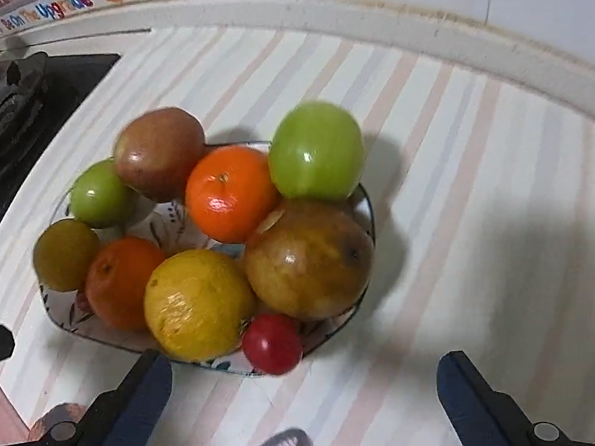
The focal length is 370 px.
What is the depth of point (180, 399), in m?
0.224
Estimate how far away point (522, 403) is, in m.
0.180
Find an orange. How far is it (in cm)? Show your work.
Pixel: (230, 191)
Edges: (198, 227), (263, 153)
Apparent span = √((263 − 198)² + (227 − 153)²) = 98 px
True span ≈ 6.0 cm
Depth = focal length × true span ÷ apparent span = 370 × 6.0 ÷ 98 = 22.7 cm
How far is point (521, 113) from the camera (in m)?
0.254
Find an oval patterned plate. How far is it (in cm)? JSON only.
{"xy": [163, 224], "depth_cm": 27.1}
